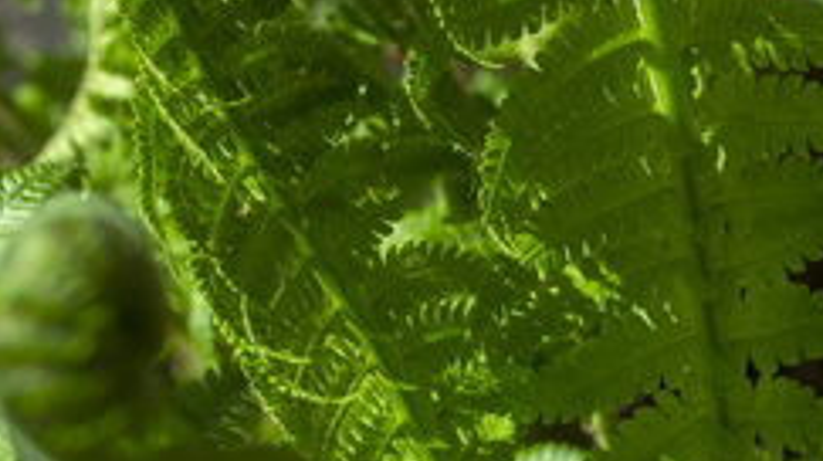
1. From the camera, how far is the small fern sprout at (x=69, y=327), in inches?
11.7 in.
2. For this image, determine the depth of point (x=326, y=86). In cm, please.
41.1 cm.
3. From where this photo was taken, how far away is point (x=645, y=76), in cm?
40.8 cm.
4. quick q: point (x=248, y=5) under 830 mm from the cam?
Yes.
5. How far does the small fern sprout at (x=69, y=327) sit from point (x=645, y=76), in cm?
14.0 cm.
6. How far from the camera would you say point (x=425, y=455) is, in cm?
41.4 cm.
